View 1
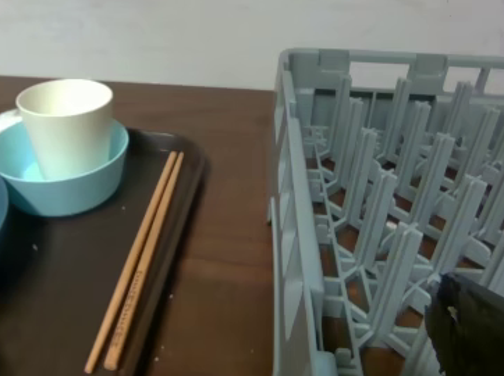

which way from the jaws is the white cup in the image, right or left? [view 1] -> left
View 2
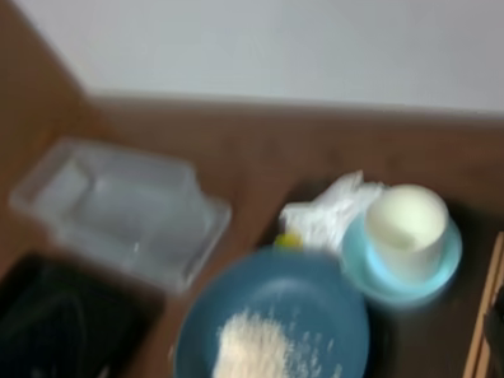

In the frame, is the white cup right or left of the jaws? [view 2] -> right
